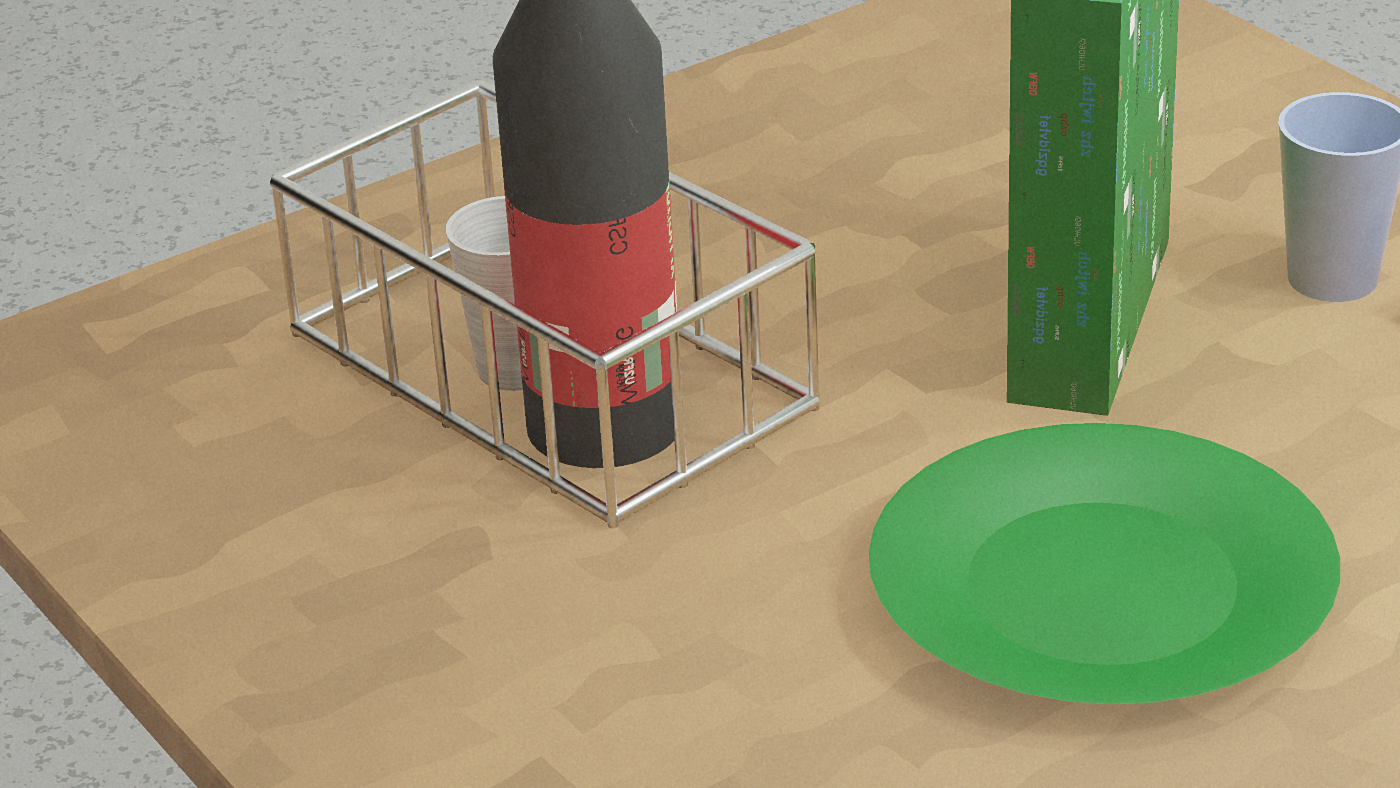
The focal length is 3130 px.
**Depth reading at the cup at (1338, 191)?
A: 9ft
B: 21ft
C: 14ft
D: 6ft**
D: 6ft

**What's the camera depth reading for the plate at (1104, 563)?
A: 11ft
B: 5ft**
B: 5ft

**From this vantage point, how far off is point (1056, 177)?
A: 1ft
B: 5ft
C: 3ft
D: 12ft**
B: 5ft

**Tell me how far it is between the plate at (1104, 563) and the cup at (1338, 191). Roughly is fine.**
1ft

